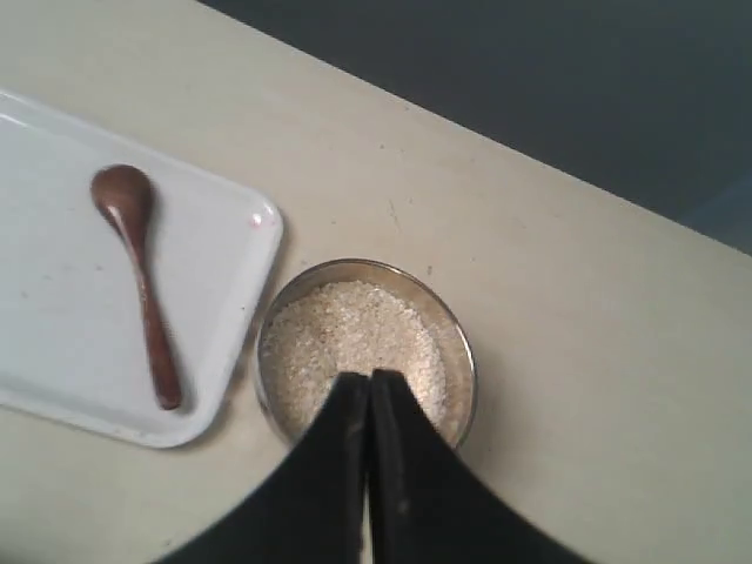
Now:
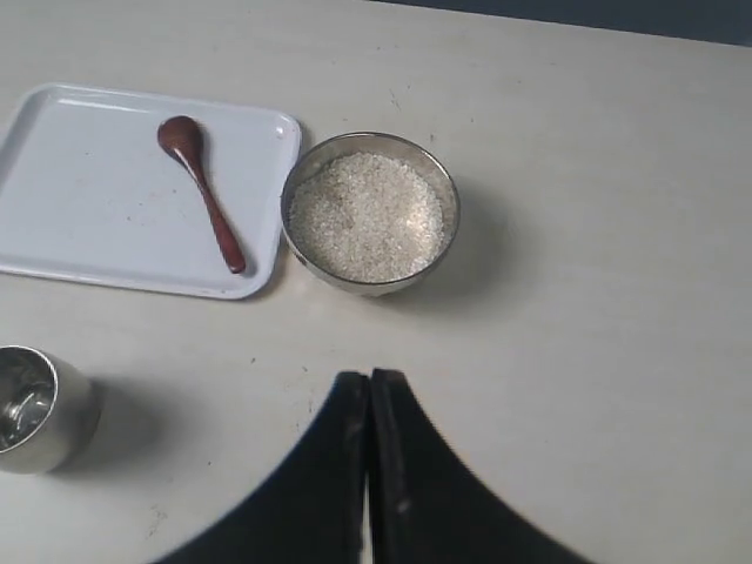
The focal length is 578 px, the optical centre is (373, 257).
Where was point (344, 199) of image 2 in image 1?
[330, 334]
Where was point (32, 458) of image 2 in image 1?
out of view
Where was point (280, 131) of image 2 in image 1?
[256, 219]
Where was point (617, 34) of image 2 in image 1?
[615, 199]
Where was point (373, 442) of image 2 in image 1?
on the gripper
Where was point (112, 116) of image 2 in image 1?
[33, 143]
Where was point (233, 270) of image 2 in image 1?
[162, 404]
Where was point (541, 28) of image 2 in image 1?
[546, 172]
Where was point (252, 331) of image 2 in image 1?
[169, 499]
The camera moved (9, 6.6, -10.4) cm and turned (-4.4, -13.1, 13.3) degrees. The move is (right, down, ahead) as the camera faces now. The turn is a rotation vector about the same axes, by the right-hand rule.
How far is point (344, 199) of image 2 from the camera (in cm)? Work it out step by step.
Match in image 1: (330, 334)
Lens distortion: small
With the camera's turn undone = (330, 334) rotated by (4.4, 13.1, -13.3) degrees = (476, 283)
Parallax in x = 476 - 344 = 132 px
Pixels from centre = 476 - 373 = 103 px
Depth = (focal length · move right - pixels from centre · move ahead) / parallax = (578 · 9 - 103 · (-10.4)) / 132 = (5202 - (-1071.2)) / 132 = 6273.2 / 132 = 47.5 cm
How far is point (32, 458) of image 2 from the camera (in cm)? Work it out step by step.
Match in image 1: out of view, so can't triangulate
Depth by eye ≈ 35.8 cm
